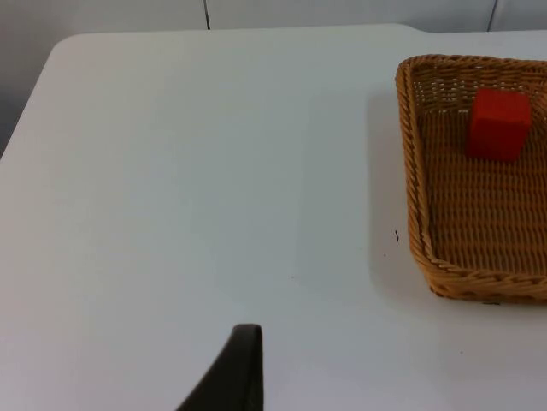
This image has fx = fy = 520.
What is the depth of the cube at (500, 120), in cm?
51.3
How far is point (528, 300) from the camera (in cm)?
43.7
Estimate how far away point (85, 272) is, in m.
0.492
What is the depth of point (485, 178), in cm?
53.3
